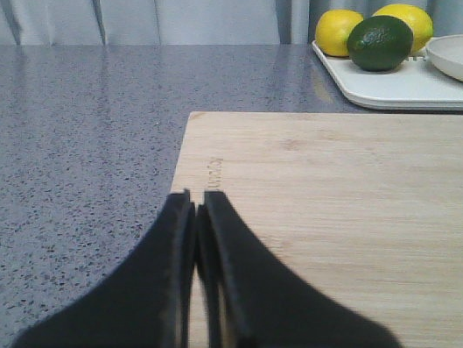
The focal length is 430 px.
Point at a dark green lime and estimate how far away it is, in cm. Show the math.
Pixel: (381, 40)
Opposite edges: (379, 16), (379, 70)
Size in the image = 70 − 16 = 54 px
True size ≈ 6.4 cm
Distance from the camera = focal length × true size ÷ size in the image = 430 × 6.4 ÷ 54 = 51.0 cm
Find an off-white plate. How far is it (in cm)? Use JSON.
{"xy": [459, 52], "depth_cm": 57.8}
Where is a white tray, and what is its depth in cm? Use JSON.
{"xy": [416, 86], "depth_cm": 47.0}
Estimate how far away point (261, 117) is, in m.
0.363
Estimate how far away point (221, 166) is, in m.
0.286
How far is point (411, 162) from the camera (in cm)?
28.9
